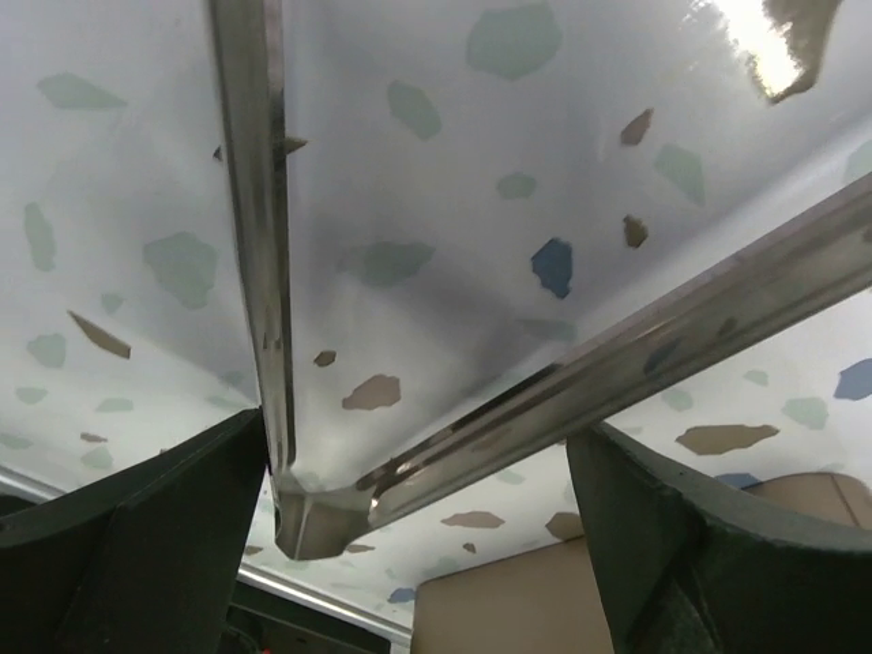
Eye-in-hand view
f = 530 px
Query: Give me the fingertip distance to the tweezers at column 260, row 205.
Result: About 7.0cm from the tweezers at column 260, row 205.
